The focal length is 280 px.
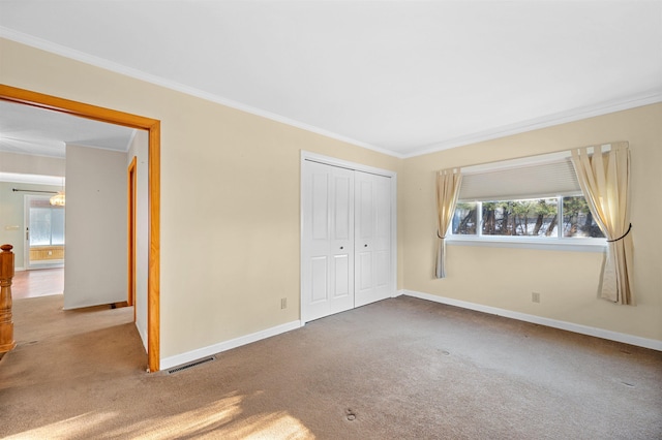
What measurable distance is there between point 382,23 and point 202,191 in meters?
2.10

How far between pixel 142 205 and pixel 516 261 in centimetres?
469

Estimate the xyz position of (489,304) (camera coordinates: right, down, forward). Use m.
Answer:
(2.26, 1.20, 4.05)

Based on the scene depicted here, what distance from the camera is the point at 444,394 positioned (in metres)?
2.15

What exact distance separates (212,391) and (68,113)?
241 cm

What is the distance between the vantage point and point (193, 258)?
2.72 metres

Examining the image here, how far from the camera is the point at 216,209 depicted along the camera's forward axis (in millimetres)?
2875

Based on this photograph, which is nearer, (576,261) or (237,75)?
(237,75)

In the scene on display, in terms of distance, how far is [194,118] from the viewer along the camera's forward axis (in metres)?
2.76

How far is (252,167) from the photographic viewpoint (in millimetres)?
3156

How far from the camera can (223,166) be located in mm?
2928

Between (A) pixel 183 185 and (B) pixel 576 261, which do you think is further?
(B) pixel 576 261

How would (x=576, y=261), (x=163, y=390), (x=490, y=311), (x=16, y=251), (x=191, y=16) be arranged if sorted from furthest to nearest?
(x=16, y=251), (x=490, y=311), (x=576, y=261), (x=163, y=390), (x=191, y=16)

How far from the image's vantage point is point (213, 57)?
2.22 m

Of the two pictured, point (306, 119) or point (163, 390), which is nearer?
point (163, 390)

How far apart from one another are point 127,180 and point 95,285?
1729mm

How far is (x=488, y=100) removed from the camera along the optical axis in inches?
117

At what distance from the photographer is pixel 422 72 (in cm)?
245

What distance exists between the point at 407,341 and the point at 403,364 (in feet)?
1.75

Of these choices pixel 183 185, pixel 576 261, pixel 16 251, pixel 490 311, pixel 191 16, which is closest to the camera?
pixel 191 16

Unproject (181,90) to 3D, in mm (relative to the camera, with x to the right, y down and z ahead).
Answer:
(-1402, -1218, 2666)

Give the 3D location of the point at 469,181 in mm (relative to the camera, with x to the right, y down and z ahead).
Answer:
(2092, -588, 4305)

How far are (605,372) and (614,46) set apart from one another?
2632 mm
